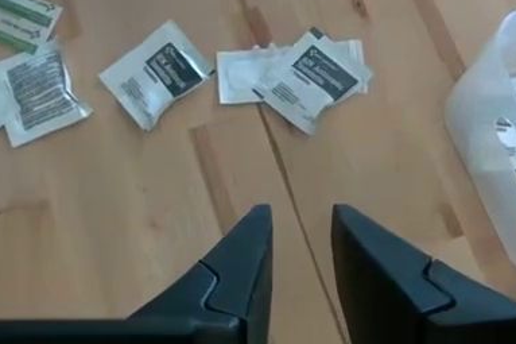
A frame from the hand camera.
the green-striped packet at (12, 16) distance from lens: 27.3 centimeters
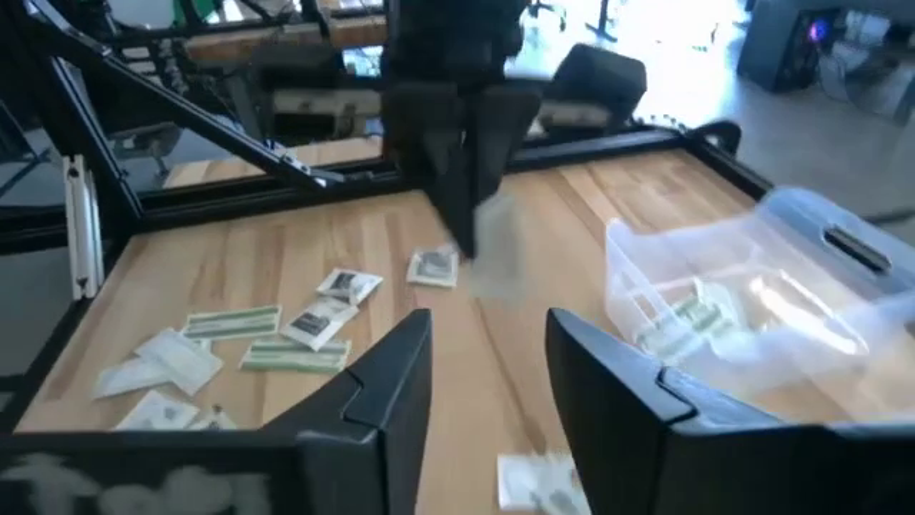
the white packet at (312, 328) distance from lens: 40.9 centimeters
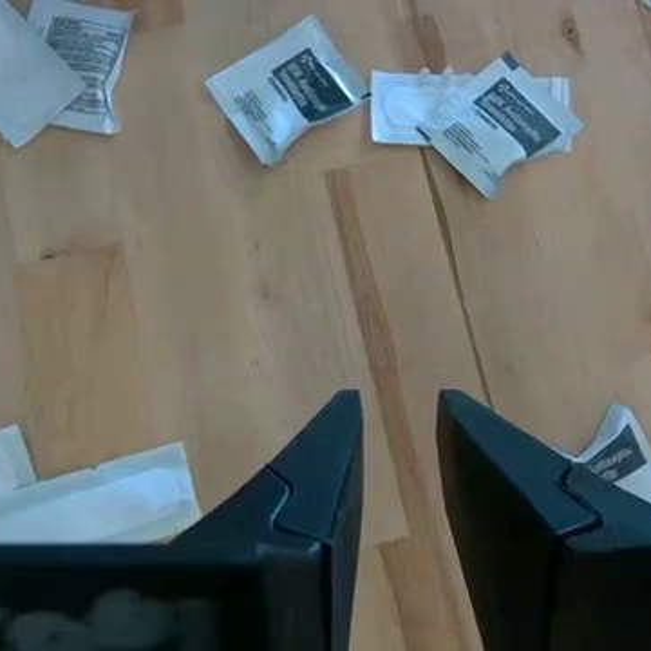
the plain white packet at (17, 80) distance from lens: 24.7 centimeters
